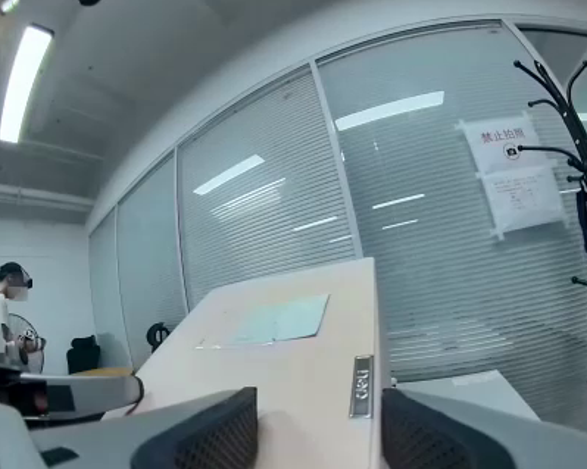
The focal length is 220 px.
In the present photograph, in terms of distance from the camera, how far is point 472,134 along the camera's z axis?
69.1cm

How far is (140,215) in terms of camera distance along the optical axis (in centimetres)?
171.8

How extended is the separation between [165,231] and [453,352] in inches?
69.81

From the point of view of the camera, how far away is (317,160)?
39.43 inches

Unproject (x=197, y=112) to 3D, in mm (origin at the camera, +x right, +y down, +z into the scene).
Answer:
(-700, -910, 1545)

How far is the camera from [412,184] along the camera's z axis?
2.590ft

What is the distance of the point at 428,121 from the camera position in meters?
0.793

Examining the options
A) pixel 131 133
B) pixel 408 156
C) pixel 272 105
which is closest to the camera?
pixel 408 156

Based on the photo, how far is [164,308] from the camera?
4.552 feet

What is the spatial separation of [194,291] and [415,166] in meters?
1.303

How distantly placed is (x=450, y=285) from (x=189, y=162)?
5.403 feet

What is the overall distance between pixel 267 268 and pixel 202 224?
0.541 meters

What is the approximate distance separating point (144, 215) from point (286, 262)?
1.388 metres

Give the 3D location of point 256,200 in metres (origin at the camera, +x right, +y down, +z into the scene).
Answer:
(-0.183, -0.170, 1.124)

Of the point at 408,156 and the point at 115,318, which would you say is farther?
the point at 115,318

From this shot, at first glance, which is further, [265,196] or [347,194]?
[265,196]

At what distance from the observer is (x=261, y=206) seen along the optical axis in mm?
1105

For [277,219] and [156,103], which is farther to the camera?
[156,103]

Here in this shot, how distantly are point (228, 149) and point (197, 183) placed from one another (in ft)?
0.958

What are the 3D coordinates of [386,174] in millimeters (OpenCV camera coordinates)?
(362, -250, 846)

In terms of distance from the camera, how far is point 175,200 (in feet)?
4.728

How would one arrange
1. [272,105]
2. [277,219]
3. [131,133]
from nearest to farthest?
[277,219], [272,105], [131,133]

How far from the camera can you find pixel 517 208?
57.7 cm
